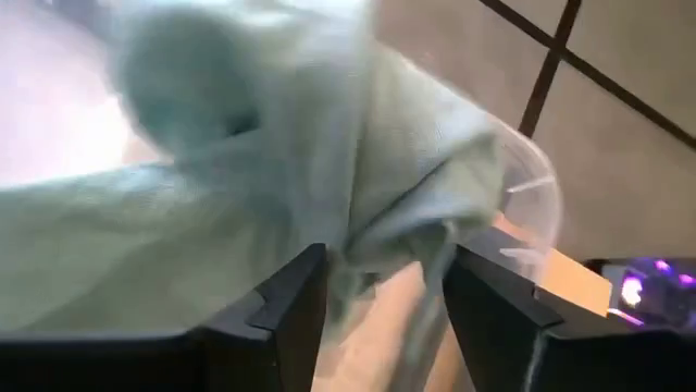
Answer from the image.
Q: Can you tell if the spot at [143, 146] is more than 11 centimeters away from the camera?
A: yes
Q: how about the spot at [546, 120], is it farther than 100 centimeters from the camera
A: yes
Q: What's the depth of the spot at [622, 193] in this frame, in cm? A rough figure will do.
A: 152 centimeters
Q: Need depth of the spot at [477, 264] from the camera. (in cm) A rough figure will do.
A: 9 centimeters
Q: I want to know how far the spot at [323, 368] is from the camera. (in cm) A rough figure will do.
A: 27 centimeters
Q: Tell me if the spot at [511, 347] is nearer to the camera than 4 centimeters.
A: no
